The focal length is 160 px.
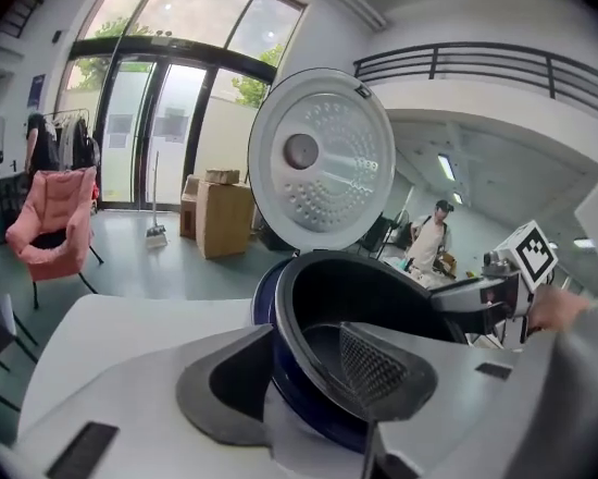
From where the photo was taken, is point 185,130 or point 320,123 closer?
point 320,123

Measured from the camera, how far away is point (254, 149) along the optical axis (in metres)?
0.160

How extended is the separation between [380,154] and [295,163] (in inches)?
6.99

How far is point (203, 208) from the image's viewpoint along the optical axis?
148.8 cm

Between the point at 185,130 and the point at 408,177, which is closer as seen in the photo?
the point at 185,130

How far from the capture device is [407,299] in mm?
212

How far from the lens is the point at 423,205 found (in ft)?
16.977

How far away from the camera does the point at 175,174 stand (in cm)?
215.4

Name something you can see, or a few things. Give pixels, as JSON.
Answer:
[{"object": "rice cooker", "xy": [302, 398]}]

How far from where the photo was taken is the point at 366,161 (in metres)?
0.261

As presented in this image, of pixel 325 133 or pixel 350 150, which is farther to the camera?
pixel 350 150

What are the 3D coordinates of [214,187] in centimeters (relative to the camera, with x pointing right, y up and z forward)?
(-78.5, 48.3, 140.4)

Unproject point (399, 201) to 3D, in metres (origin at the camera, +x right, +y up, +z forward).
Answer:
(3.411, 1.300, 4.951)

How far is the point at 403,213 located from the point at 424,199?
100.0 centimetres

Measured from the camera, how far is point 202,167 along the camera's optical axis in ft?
7.532

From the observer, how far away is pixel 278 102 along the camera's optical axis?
15.1 cm

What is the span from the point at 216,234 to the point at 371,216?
1679 millimetres

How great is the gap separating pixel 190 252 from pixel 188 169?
4.698 ft
